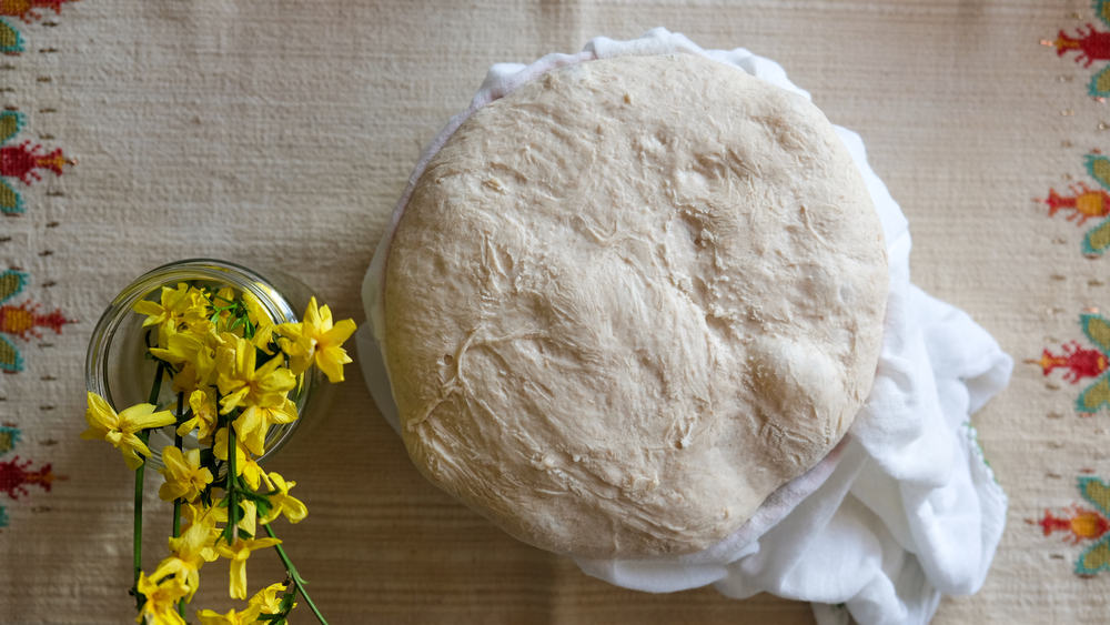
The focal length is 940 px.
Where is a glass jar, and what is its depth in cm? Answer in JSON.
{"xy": [138, 370], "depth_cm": 38.5}
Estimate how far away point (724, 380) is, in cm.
37.1
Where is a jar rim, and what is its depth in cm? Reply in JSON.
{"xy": [173, 278], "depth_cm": 38.5}
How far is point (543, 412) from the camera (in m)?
0.36
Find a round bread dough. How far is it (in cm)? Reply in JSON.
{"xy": [633, 303], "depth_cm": 36.8}
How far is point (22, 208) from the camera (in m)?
0.50
